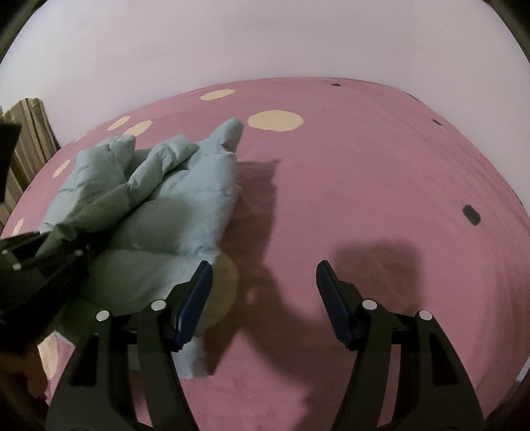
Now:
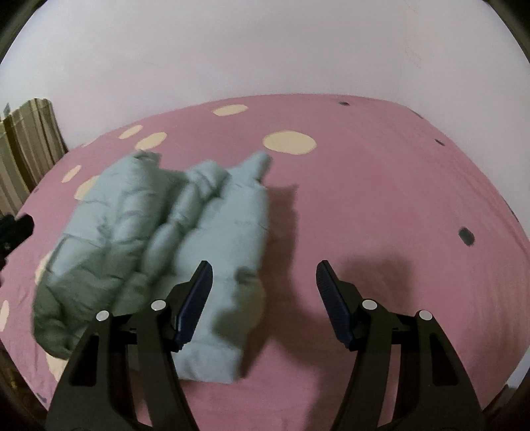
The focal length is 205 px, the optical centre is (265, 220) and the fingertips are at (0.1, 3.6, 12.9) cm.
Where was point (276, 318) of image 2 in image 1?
[250, 305]
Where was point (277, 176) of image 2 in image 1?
[259, 152]
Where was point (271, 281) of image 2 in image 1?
[245, 263]
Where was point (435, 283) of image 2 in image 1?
[439, 267]
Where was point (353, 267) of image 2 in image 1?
[345, 248]
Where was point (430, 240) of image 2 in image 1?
[432, 220]
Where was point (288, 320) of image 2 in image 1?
[264, 308]
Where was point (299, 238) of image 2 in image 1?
[279, 216]
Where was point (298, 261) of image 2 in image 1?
[277, 241]
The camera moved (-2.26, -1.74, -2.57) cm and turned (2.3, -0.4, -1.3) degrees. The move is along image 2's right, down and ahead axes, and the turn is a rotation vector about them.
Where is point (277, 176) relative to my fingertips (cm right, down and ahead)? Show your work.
Same point in image 1: (259, 152)
Lens distortion: small
Without the rotation = (259, 152) rotated by (-2.3, 0.4, 1.3) degrees = (262, 161)
Shift in x = 262 − 277 = -15 px
Pixels from centre = 262 − 265 = -3 px
Depth = (focal length × move right − pixels from centre × move ahead) ÷ shift = (205 × (-2.26) − (-3) × (-2.57)) ÷ (-15) = (-463.3 − 7.71) ÷ (-15) = -471.01 ÷ (-15) = 31.4 cm
Right of the camera ≈ 1.9 cm
Down from the camera ≈ -6.9 cm
Offset = (right, down, depth) − fingertips = (1.9, -6.9, 31.4) − (0.1, 3.6, 12.9) = (1.8, -10.5, 18.5) cm
If I closed now, would that point be between the fingertips? no
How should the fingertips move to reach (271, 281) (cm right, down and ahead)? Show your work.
Same point in image 1: (245, 263)
Lens distortion: small
Without the rotation = (245, 263) rotated by (-2.3, 0.4, 1.3) degrees = (245, 271)
Shift in x = 245 − 271 = -26 px
Pixels from centre = 245 − 265 = -20 px
Depth = (focal length × move right − pixels from centre × move ahead) ÷ shift = (205 × (-2.26) − (-20) × (-2.57)) ÷ (-26) = (-463.3 − 51.4) ÷ (-26) = -514.7 ÷ (-26) = 19.8 cm
Right of the camera ≈ 0.7 cm
Down from the camera ≈ 6.1 cm
Offset = (right, down, depth) − fingertips = (0.7, 6.1, 19.8) − (0.1, 3.6, 12.9) = (0.6, 2.5, 6.9) cm
If I closed now, would that point be between the fingertips? no
